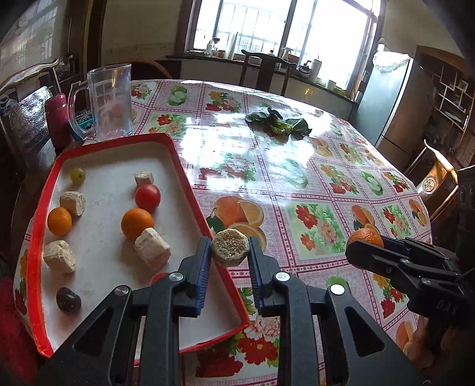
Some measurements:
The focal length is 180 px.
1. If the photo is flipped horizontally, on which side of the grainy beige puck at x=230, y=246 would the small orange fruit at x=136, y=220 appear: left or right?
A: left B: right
B
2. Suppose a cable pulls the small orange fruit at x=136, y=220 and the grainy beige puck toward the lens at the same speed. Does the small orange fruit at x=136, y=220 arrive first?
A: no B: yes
A
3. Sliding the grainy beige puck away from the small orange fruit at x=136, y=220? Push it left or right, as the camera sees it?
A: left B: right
B
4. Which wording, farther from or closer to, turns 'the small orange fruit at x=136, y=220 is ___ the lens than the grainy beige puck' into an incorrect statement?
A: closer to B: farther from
A
